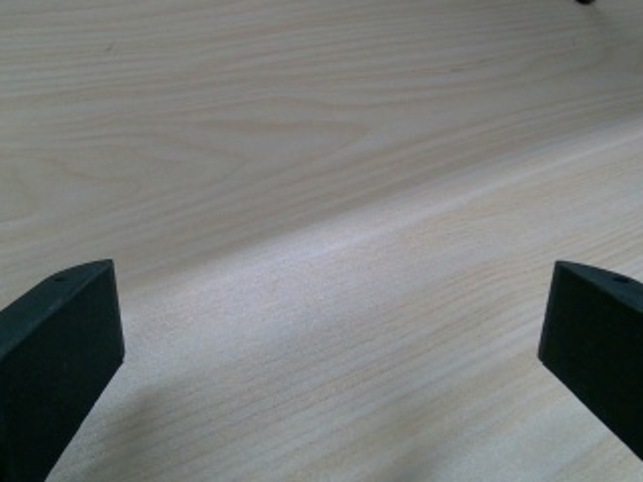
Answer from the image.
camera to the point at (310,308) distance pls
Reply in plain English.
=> The distance from the camera to the point at (310,308) is 165 millimeters.
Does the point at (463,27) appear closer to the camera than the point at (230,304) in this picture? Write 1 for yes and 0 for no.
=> 0
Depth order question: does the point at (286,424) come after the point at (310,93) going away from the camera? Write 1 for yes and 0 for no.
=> 0
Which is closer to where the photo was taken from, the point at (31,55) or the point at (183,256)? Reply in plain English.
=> Comparing the point at (31,55) and the point at (183,256), the smaller distance from the camera belongs to the point at (183,256).
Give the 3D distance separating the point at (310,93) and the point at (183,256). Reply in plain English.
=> The vector from the point at (310,93) to the point at (183,256) has a length of 131 millimeters.
